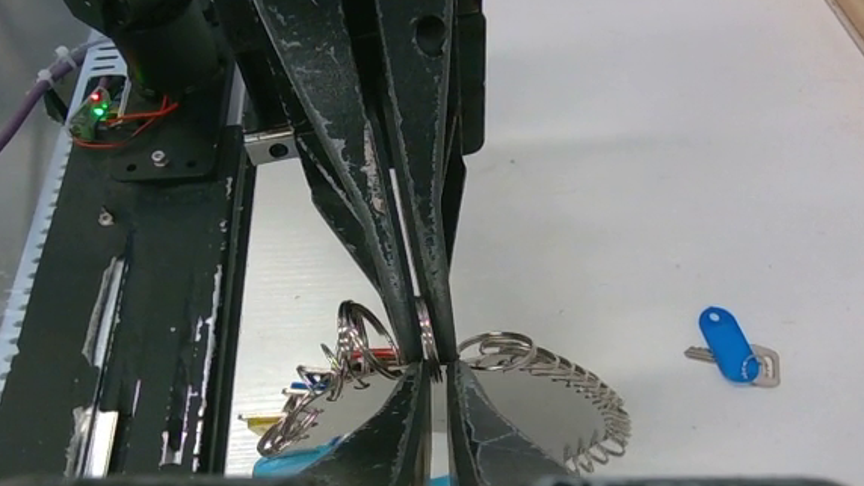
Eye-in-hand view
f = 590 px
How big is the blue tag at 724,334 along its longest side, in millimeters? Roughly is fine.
49 mm
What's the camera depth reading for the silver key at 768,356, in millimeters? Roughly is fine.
336 mm
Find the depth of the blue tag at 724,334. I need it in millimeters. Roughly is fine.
339 mm
